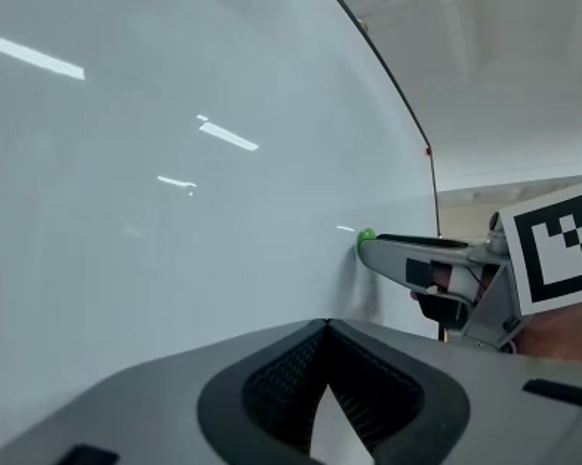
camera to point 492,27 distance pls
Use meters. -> Roughly 1.086 m
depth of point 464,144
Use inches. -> Roughly 82.1 in
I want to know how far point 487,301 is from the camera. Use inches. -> Roughly 4.3 in
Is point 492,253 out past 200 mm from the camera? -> No
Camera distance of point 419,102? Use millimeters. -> Roughly 2345 mm
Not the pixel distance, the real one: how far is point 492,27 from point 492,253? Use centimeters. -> Roughly 287.1 cm
